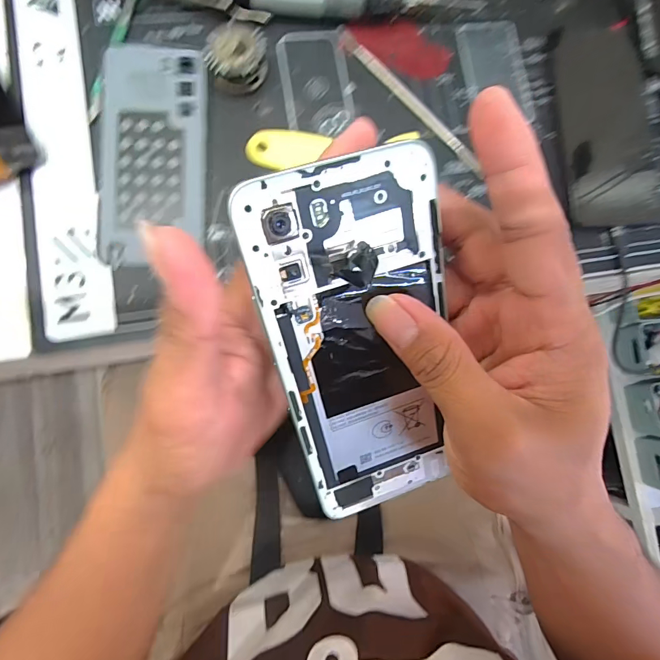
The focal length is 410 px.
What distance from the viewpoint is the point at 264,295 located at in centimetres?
15.1

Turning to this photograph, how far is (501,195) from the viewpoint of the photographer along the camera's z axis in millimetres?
140

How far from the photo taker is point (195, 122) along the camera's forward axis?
29.0 cm

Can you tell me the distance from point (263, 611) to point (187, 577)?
139mm

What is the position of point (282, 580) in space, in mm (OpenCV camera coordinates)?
(-40, 209, 340)

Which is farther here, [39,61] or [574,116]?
[574,116]

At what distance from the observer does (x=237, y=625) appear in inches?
11.60

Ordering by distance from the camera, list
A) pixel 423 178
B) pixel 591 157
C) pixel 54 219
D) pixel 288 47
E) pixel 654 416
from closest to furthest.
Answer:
pixel 423 178
pixel 54 219
pixel 288 47
pixel 591 157
pixel 654 416

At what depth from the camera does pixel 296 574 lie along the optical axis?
343mm

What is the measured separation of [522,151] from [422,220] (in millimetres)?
40

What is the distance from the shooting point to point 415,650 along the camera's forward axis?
0.24m

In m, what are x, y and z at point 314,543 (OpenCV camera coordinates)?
(-0.017, 0.238, 0.454)

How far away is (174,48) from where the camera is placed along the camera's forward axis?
0.968ft

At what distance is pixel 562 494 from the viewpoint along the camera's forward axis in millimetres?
154

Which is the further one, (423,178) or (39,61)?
(39,61)

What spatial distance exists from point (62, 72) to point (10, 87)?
36 mm

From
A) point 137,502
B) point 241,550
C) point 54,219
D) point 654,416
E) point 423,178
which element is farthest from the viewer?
point 654,416

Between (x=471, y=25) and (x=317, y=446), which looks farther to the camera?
(x=471, y=25)

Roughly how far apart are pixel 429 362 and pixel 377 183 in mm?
68

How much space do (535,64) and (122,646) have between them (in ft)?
1.61

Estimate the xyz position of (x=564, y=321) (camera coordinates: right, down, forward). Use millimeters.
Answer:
(81, -3, 142)

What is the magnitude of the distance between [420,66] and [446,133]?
0.06 m

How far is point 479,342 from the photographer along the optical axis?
18.0cm
